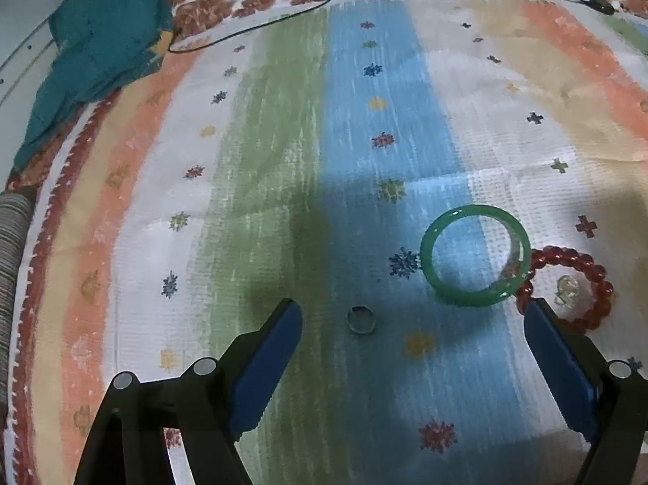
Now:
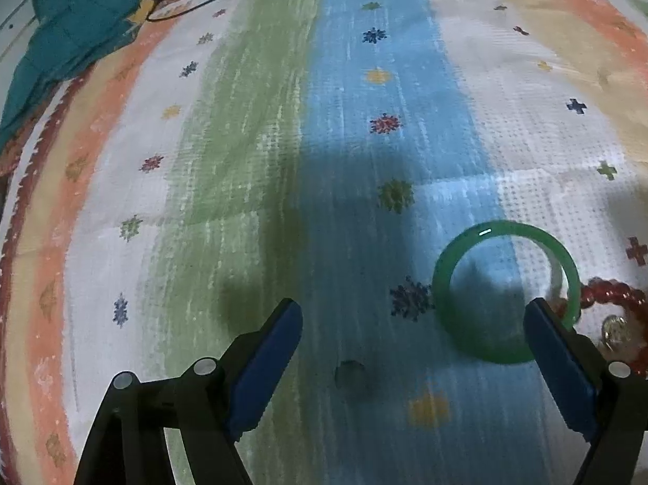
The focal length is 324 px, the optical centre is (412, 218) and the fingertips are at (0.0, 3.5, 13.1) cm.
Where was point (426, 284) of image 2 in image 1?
[415, 252]
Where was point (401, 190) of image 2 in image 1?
[396, 187]
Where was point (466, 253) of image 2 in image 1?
[445, 229]
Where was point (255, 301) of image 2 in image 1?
[287, 270]
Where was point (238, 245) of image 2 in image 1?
[273, 231]
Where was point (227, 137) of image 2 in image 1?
[259, 152]
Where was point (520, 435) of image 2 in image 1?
[492, 367]
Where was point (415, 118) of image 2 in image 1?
[406, 135]
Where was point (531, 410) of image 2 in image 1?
[500, 346]
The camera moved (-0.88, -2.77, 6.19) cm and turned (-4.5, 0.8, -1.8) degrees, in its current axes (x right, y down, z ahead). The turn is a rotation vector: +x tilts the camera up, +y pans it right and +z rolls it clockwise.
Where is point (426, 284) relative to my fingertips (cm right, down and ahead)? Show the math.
Same point in image 1: (415, 252)
Lens distortion: small
Corrected for the turn = (415, 252) rotated by (4.5, -0.8, 1.8) degrees = (410, 226)
Parallax in y = 226 - 284 = -58 px
Pixels from centre = 226 - 218 = 8 px
Depth = (focal length × move down - pixels from centre × move ahead) / parallax = (324 × (-2.77) - 8 × 6.19) / (-58) = (-897.48 - 49.52) / (-58) = -947 / (-58) = 16.3 cm
Right of the camera = (x - centre x) × depth / focal length = (426 - 412) × 16.3 / 324 = 0.7 cm
Down from the camera = (y - centre y) × depth / focal length = (284 - 218) × 16.3 / 324 = 3.3 cm
From the fingertips = (right, down, depth) - fingertips = (0.7, 3.3, 16.3) - (0.0, 3.5, 13.1) = (0.7, -0.2, 3.2) cm
If I closed now, would that point be between the fingertips? no
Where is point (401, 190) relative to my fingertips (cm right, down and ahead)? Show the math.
Same point in image 1: (396, 187)
Lens distortion: small
Corrected for the turn = (396, 187) rotated by (4.5, -0.8, 1.8) degrees = (393, 160)
Parallax in y = 160 - 190 = -30 px
Pixels from centre = 160 - 218 = -58 px
Depth = (focal length × move down - pixels from centre × move ahead) / parallax = (324 × (-2.77) - (-58) × 6.19) / (-30) = (-897.48 - (-359.02)) / (-30) = -538.46 / (-30) = 17.9 cm
Right of the camera = (x - centre x) × depth / focal length = (401 - 412) × 17.9 / 324 = -0.6 cm
Down from the camera = (y - centre y) × depth / focal length = (190 - 218) × 17.9 / 324 = -1.5 cm
From the fingertips = (right, down, depth) - fingertips = (-0.6, -1.5, 17.9) - (0.0, 3.5, 13.1) = (-0.6, -5.0, 4.8) cm
If I closed now, would that point be between the fingertips? no
